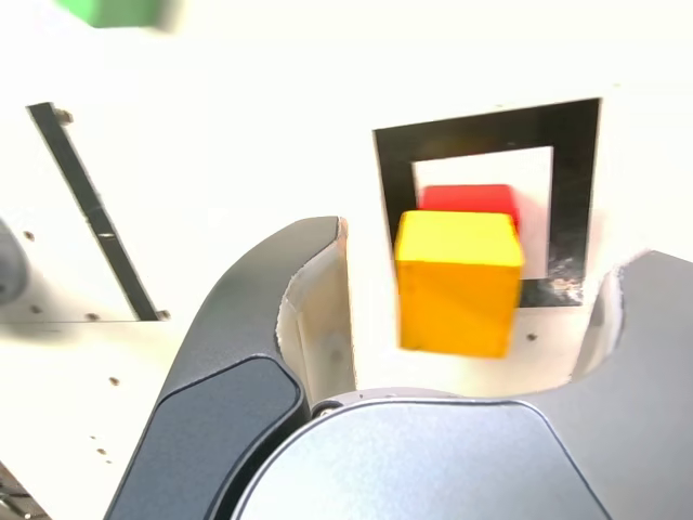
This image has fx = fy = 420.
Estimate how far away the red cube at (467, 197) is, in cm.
20.1
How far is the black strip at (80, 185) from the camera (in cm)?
25.9
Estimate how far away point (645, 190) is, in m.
0.189
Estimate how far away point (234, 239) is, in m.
0.250
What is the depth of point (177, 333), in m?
0.302
